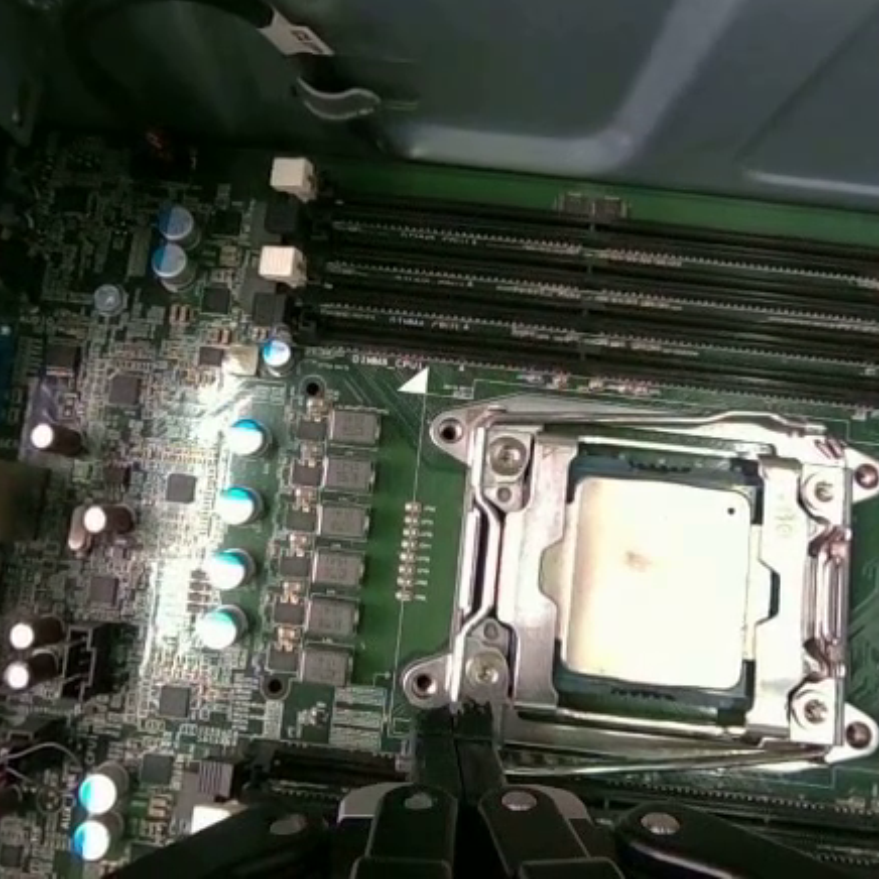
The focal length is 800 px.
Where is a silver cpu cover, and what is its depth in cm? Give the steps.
Location: (656, 561)
Edges: (460, 570), (848, 600)
Apparent span = √((848 - 460)² + (600 - 570)²) = 389 px
Actual span ≈ 8.3 cm
Depth = focal length · actual span / apparent span = 800 · 8.3 / 389 = 17.1 cm
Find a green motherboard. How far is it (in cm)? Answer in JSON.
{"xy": [140, 363], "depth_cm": 18.4}
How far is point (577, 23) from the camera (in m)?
0.140
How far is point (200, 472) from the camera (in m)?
0.181
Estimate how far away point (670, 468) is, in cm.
17.7
